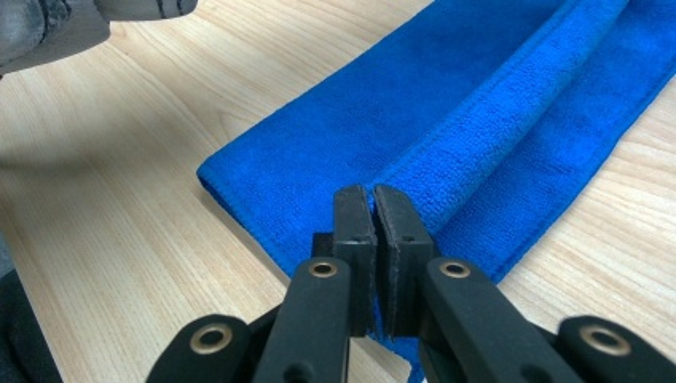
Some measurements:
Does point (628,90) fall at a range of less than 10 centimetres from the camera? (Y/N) N
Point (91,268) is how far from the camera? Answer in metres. 0.164 metres
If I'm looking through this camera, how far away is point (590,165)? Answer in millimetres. 166 millimetres
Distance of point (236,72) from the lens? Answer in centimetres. 23.8 centimetres
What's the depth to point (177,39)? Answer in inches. 10.6 inches
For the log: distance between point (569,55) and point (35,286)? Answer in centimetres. 28.3 centimetres
